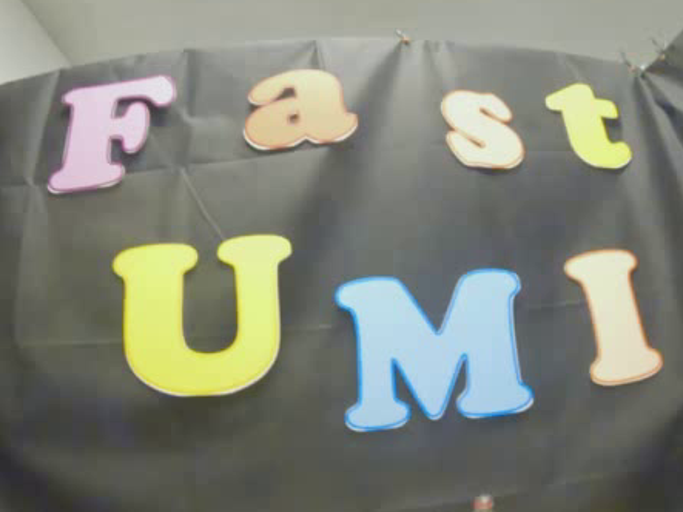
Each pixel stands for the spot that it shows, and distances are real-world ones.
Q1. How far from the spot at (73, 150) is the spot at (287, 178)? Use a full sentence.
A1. In the real scene, the spot at (287, 178) and the spot at (73, 150) are separated by 542 mm, point to point.

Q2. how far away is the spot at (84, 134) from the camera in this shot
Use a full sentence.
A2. The distance between the lens and the spot at (84, 134) is 1075 mm.

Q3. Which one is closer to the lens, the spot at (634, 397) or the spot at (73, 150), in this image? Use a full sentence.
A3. Comparing how far the spot at (634, 397) and the spot at (73, 150) are from the camera, the nearer is the spot at (634, 397).

